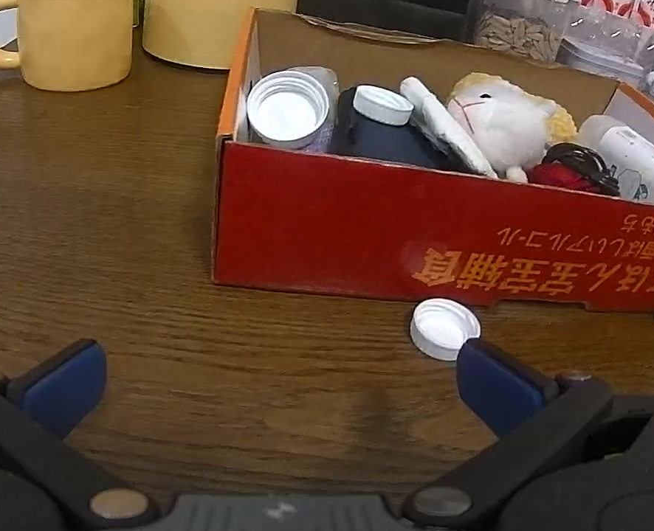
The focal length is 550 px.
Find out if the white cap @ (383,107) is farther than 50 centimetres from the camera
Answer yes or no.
No.
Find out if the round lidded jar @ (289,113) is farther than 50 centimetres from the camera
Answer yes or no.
No.
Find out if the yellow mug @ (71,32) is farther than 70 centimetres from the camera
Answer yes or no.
No.
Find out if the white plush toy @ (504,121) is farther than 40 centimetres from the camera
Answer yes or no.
No.
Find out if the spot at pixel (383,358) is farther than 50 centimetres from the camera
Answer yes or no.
No.
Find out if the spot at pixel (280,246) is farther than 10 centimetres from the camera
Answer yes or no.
Yes.
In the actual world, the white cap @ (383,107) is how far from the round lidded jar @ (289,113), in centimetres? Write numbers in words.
Five centimetres.
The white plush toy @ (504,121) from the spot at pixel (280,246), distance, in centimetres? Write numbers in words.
Sixteen centimetres.
